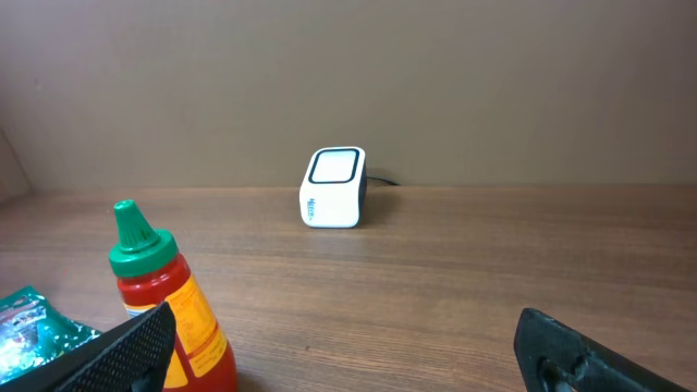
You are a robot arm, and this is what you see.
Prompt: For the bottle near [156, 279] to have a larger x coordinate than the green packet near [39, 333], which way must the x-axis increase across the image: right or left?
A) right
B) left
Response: A)

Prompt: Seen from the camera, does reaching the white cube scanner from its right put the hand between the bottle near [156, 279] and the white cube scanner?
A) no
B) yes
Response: A)

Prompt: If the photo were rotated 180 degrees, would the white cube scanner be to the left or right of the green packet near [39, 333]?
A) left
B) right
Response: A)

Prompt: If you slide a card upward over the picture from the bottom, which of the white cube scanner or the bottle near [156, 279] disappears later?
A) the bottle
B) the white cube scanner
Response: B)

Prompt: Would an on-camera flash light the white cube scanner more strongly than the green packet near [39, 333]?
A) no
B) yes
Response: A)

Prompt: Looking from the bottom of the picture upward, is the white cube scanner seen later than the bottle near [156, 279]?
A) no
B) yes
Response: B)

